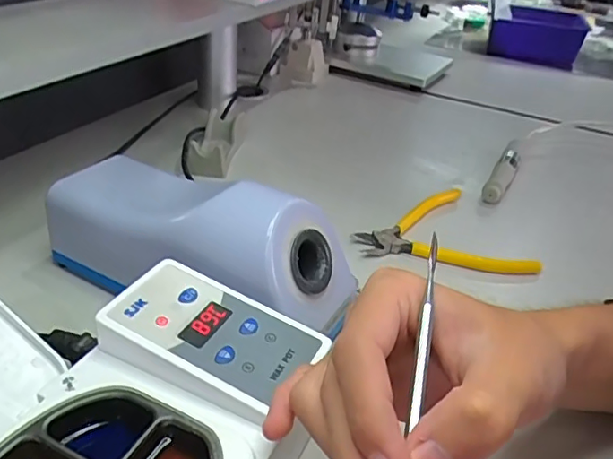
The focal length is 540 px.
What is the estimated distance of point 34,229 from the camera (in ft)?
1.414

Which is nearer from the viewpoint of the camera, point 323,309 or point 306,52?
point 323,309

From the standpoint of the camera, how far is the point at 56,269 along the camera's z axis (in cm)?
40.0

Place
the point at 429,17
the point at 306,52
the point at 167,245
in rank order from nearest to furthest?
the point at 167,245 < the point at 306,52 < the point at 429,17

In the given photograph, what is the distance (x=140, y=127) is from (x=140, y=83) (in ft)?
0.340

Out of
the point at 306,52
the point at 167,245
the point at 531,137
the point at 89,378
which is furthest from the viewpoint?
the point at 306,52

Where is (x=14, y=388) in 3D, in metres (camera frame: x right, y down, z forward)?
(-0.144, 0.079, 0.267)

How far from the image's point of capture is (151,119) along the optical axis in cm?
64.4

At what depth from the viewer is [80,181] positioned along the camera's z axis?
38.1 cm

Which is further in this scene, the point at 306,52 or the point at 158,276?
the point at 306,52

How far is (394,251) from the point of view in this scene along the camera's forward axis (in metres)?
0.453

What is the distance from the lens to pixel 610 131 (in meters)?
0.783

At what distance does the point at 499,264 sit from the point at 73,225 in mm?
329

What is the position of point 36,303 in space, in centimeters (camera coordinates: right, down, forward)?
(-18.8, 5.1, 37.6)

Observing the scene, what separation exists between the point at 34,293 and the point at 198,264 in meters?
0.145

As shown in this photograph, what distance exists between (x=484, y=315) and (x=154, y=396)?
15.3cm

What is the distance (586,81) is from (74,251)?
115.8cm

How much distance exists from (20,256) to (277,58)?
1.797ft

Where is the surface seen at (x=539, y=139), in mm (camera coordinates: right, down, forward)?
(294, -113, 680)

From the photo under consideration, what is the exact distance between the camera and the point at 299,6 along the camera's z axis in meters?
0.812

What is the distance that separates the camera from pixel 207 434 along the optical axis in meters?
0.235

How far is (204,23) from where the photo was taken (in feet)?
2.130

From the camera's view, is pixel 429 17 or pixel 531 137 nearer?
pixel 531 137
